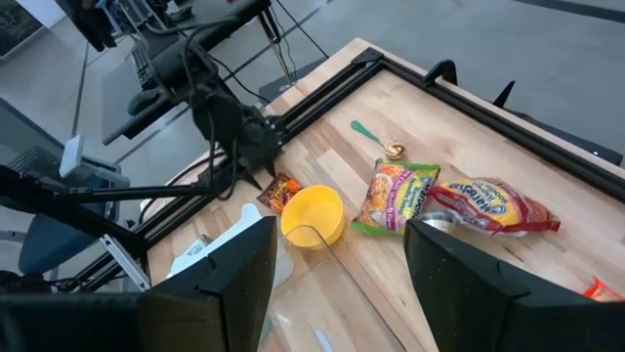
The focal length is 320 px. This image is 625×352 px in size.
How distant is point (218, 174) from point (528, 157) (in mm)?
622

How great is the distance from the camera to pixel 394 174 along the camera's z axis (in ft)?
1.779

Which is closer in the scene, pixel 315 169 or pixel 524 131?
pixel 524 131

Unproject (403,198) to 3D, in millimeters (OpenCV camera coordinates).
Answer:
(145, 33, 503)

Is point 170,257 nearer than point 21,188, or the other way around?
point 21,188

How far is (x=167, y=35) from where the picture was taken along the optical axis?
48.3 cm

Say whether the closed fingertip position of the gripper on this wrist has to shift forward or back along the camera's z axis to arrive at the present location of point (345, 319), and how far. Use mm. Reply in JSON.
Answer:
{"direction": "forward", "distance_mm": 372}

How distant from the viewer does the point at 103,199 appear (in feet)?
2.063

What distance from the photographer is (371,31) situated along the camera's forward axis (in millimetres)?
2432

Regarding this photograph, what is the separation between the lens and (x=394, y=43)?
2233mm

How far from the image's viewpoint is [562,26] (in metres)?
1.717

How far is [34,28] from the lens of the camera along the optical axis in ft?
16.175

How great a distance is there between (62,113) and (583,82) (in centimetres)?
477.3

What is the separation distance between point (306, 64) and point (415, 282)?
2609 mm

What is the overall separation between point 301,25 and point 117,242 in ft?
9.063

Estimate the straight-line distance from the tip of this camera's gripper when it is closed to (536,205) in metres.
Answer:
0.423

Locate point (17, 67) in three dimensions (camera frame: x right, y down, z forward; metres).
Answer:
(-4.939, -1.825, 5.256)

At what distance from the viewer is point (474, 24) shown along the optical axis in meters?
2.013

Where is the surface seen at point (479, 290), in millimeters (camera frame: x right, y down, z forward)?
(35, 24, 66)

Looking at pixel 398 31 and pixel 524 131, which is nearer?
pixel 524 131

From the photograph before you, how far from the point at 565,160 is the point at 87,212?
2.795ft

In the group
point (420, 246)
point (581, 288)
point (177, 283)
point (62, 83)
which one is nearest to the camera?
point (177, 283)

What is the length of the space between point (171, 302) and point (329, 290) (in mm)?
505

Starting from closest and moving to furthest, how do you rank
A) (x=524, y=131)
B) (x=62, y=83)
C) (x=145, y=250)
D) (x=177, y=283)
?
1. (x=177, y=283)
2. (x=524, y=131)
3. (x=145, y=250)
4. (x=62, y=83)

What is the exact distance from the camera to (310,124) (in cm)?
76.8

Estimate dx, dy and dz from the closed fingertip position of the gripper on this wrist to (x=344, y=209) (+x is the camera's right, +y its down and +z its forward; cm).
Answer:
(4.9, 4.2, 48.5)

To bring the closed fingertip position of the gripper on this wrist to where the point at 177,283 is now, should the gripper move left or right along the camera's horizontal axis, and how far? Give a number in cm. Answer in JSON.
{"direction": "left", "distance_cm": 3.7}
